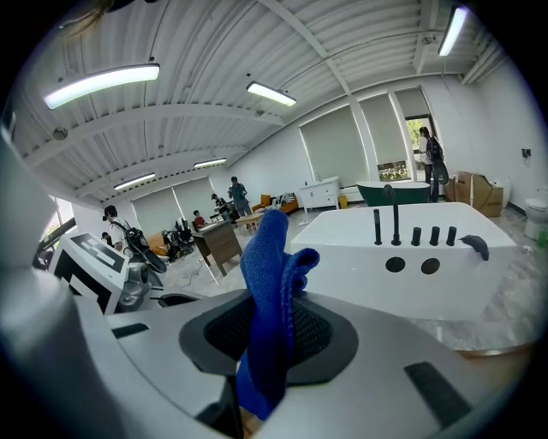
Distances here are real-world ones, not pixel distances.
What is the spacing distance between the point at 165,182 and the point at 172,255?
8.481 feet

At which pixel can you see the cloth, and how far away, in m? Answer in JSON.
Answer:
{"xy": [270, 284], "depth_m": 0.090}

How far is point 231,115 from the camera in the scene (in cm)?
192.6

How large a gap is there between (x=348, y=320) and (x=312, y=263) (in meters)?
0.05

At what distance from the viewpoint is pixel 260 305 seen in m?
0.09

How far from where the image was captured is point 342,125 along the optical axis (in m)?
2.46

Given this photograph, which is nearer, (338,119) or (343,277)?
(343,277)

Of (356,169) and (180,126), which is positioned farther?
(356,169)

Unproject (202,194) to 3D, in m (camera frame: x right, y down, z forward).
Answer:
(-2.710, -1.268, 4.611)

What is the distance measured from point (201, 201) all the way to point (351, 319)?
5.43 metres

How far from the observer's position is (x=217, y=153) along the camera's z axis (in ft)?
12.10

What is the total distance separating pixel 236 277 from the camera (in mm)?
1715

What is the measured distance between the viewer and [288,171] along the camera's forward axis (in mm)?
3814

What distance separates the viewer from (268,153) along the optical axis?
3954 millimetres

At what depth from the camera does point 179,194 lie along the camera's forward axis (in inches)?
159.94

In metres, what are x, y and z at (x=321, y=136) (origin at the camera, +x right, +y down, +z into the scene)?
(1.295, -2.373, 2.899)

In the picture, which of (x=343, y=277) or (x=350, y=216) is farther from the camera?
(x=350, y=216)

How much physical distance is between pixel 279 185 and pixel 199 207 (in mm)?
3122
